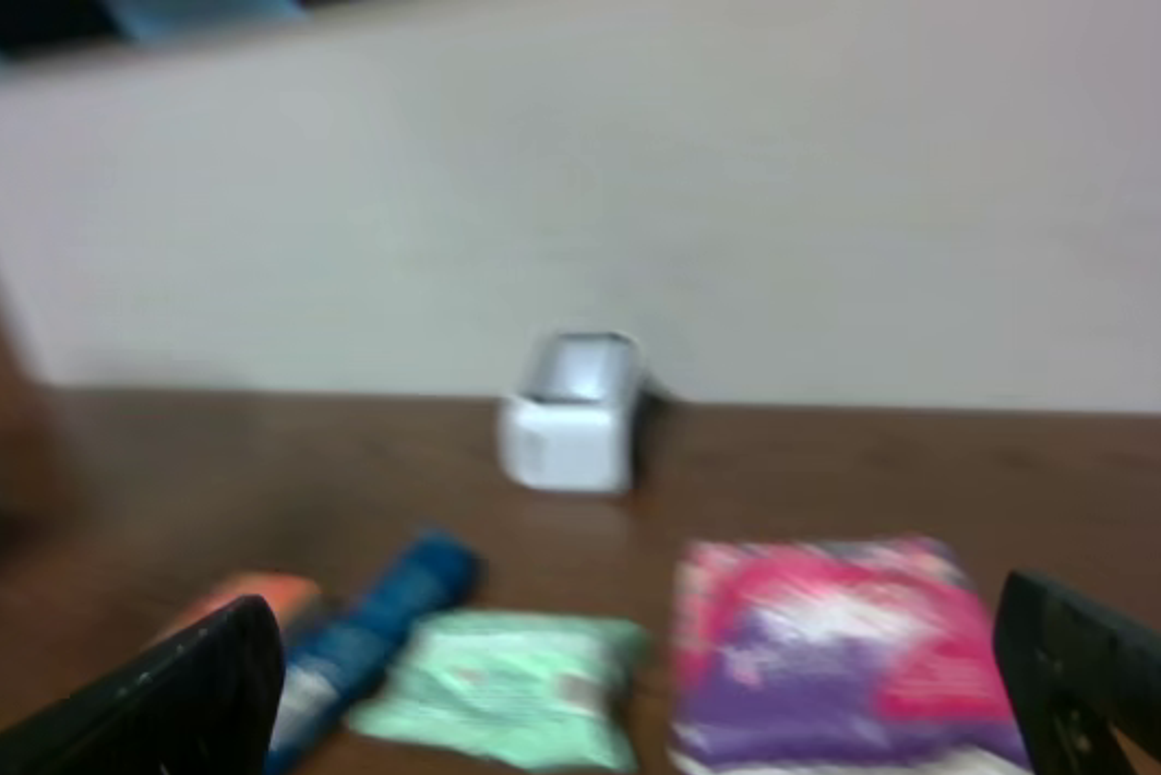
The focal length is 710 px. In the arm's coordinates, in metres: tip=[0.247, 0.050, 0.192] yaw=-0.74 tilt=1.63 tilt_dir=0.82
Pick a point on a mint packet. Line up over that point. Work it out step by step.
Mint packet: at (505, 688)
Spot straight below the gripper: below the picture
Gap right in the picture: about -0.071 m
Gap up in the picture: about 0.177 m
Picture right, in the arm's axes = (cos(yaw), sin(yaw)) = (cos(-0.74), sin(-0.74)) = (0.738, -0.674)
Picture up, in the arm's axes = (-sin(yaw), cos(yaw)) = (0.674, 0.738)
Move = gap right * picture right + gap up * picture up = -0.071 * (0.738, -0.674) + 0.177 * (0.674, 0.738) = (0.067, 0.178) m
New position = tip + move = (0.247, 0.050) + (0.067, 0.178) = (0.314, 0.228) m
Length of the move = sqrt(0.067^2 + 0.178^2) = 0.190 m
Lined up already (within 0.02 m)? 0.190 >= 0.02, so no
